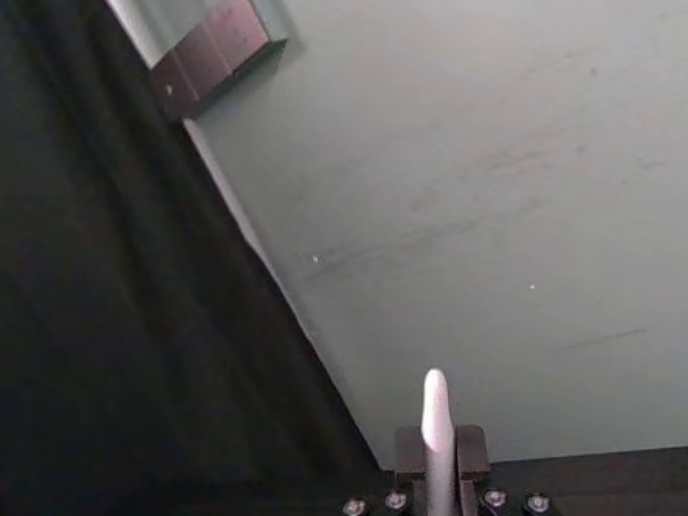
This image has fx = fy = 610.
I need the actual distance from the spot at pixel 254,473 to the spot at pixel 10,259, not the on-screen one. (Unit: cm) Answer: ~49.0cm
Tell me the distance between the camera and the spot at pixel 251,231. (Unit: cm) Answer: It's 103.0cm away.
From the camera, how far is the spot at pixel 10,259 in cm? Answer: Roughly 90.3cm.
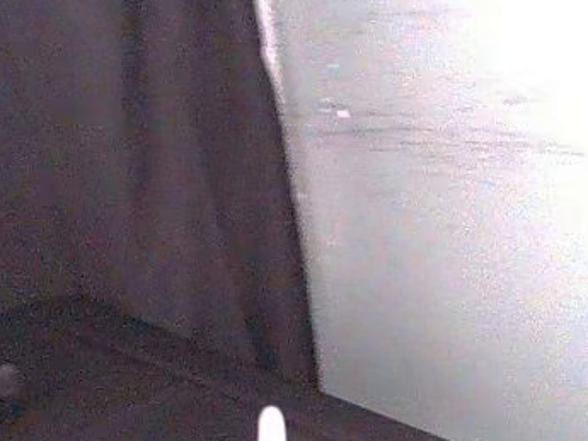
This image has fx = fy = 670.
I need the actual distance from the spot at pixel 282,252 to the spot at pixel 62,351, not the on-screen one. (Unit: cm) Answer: ~34.0cm
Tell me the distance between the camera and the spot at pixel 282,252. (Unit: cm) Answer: It's 93.2cm away.
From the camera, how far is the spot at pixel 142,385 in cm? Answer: Roughly 61.5cm.
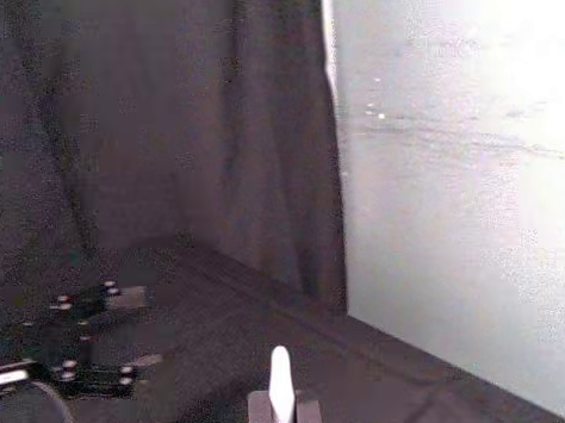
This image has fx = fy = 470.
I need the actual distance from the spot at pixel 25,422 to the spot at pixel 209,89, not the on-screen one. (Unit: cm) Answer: ~59.0cm
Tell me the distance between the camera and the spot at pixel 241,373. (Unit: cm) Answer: It's 48.6cm away.
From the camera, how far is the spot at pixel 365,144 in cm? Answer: Roughly 87.1cm.
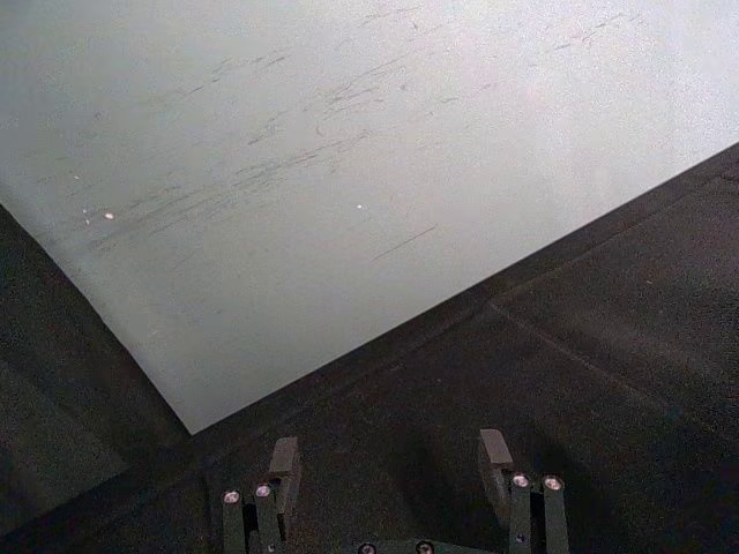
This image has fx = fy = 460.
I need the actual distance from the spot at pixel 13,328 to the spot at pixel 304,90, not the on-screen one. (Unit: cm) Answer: ~47.6cm
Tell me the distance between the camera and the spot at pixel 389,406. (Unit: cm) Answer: It's 35.9cm away.
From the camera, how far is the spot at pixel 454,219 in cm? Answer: Roughly 78.6cm.
